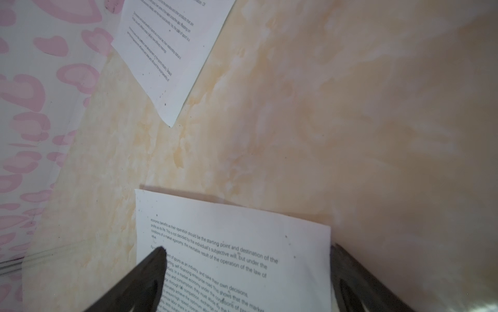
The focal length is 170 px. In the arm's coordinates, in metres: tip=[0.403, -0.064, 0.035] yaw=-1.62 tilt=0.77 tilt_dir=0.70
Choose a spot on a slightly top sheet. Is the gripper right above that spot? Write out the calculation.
Slightly top sheet: pixel (168, 31)
Spot straight below the gripper: (268, 239)
Error right in the image ≈ -0.118 m
Error up in the image ≈ 0.186 m
Image right, in the arm's axes = (cos(yaw), sin(yaw)) = (cos(-1.62), sin(-1.62)) = (-0.049, -0.999)
Image up, in the arm's axes = (-sin(yaw), cos(yaw)) = (0.999, -0.049)
Move = error right · image right + error up · image up = -0.118 · (-0.049, -0.999) + 0.186 · (0.999, -0.049) = (0.192, 0.109) m
New position = tip + move = (0.403, -0.064) + (0.192, 0.109) = (0.595, 0.045) m
Length of the move = √(0.192² + 0.109²) = 0.221 m
Lined up (within 0.02 m)? 0.221 ≥ 0.02, so no
